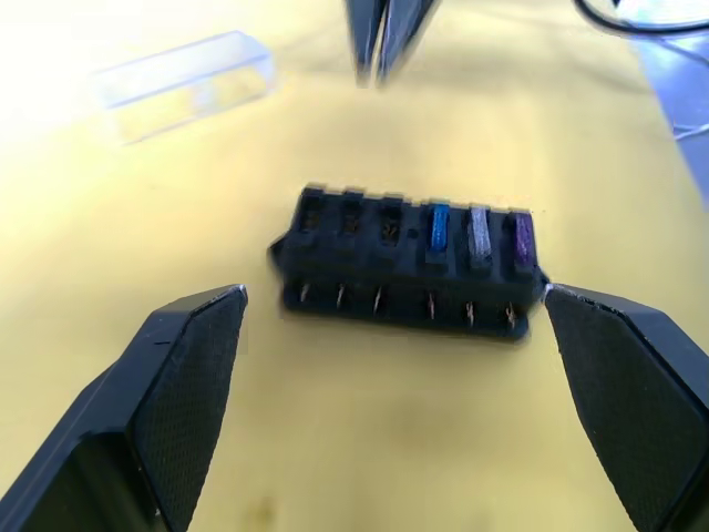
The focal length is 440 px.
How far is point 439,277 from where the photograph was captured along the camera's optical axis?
5.67 inches

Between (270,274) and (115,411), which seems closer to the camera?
(115,411)

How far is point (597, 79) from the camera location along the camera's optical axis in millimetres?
266

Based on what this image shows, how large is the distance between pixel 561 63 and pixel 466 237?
0.195 metres

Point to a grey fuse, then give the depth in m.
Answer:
(478, 228), 0.149 m

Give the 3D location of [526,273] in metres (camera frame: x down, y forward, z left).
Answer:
(0.003, 0.141, -0.056)

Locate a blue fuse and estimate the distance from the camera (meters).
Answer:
(439,226), 0.151 meters

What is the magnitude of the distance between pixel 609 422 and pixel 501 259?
0.077 meters

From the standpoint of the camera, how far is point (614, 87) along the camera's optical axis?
262 mm

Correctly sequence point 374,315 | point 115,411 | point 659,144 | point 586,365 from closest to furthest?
point 115,411
point 586,365
point 374,315
point 659,144

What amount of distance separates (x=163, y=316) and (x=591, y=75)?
0.295 m

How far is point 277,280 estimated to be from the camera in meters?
0.175

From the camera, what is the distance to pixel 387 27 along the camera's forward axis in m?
0.111

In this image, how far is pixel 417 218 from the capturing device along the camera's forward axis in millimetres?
157

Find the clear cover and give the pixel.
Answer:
(187, 82)

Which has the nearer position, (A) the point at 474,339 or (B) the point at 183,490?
(B) the point at 183,490

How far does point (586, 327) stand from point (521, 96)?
0.206 meters

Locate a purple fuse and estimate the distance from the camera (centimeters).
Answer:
(523,231), 14.9 centimeters

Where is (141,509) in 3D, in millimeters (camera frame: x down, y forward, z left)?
(34, 60, 30)

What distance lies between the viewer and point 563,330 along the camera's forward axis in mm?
93

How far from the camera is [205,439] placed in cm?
7.6
